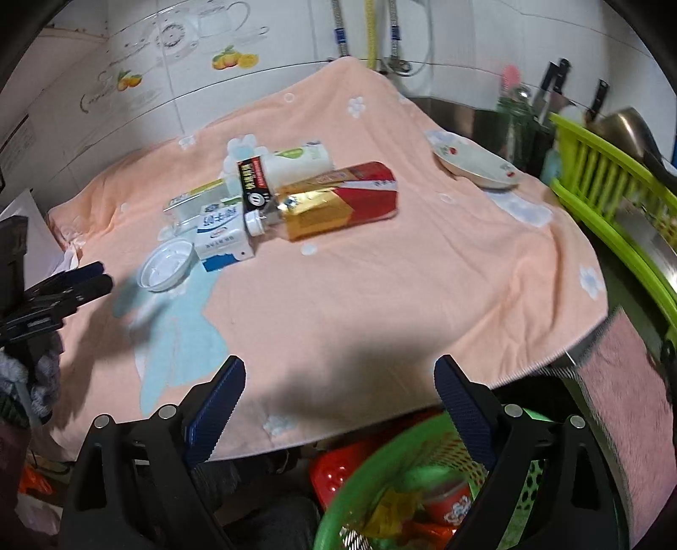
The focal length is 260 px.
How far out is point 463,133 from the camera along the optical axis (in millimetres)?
505

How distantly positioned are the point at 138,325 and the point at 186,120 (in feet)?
1.48

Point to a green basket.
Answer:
(406,478)

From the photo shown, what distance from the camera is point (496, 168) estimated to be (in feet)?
1.38

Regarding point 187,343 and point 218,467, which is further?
point 218,467

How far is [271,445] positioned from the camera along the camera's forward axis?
18.2 cm

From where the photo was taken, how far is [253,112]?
444 mm

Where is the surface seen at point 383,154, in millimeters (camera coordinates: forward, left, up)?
(411, -82, 235)

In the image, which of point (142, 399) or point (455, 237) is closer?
point (142, 399)

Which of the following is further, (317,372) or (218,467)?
(218,467)

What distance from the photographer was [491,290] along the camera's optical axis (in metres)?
0.22

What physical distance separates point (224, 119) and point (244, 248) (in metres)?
0.38

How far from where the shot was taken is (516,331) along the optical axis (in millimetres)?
221

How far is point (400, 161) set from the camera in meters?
0.40

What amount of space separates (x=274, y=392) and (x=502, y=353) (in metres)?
0.23

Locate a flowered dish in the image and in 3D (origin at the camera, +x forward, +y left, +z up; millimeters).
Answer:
[470, 163], at (437, -271, 254)

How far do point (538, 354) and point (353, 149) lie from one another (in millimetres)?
430

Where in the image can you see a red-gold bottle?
[339,201]

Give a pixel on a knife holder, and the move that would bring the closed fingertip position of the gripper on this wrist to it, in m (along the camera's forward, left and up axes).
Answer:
(521, 123), offset (0.263, -0.418, 0.413)

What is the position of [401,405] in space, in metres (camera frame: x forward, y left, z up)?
(0.194, -0.053, -0.097)

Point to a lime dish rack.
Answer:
(609,191)

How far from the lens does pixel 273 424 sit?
18.7 centimetres

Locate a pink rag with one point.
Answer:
[626,406]
